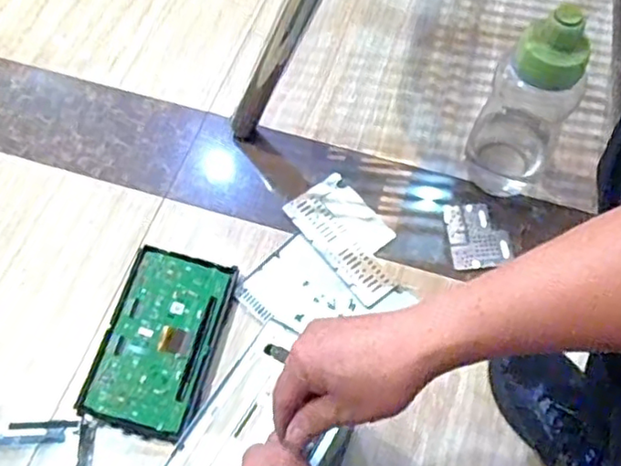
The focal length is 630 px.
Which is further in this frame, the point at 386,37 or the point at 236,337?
the point at 386,37

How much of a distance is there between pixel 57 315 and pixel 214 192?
9.83 inches

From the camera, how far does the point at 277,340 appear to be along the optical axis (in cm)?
60.2

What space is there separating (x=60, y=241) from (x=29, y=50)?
338mm

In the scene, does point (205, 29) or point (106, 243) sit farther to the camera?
point (205, 29)

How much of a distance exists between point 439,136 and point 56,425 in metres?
0.615

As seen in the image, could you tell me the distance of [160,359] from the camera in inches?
28.74

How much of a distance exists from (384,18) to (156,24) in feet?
1.192

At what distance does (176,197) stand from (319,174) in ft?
0.644

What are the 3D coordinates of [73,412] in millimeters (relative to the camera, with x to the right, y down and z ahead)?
(-261, 198, 712)

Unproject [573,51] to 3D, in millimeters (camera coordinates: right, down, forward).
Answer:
(270, -186, 632)

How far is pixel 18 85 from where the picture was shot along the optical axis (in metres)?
0.966

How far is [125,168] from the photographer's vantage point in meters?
0.885

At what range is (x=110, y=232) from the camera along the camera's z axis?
85.1 cm

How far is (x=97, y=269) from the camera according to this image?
0.831m

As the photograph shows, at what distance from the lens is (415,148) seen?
899mm

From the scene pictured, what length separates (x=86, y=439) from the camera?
712 millimetres

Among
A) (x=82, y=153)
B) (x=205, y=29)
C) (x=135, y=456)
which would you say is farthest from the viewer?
(x=205, y=29)

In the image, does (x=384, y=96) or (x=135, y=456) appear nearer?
(x=135, y=456)

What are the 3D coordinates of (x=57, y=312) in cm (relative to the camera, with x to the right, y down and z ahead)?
(-31.4, 9.8, 80.2)

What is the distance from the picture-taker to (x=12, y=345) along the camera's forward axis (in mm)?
775

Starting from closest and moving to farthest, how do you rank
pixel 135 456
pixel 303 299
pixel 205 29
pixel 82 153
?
pixel 135 456, pixel 303 299, pixel 82 153, pixel 205 29

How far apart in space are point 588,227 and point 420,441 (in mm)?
422
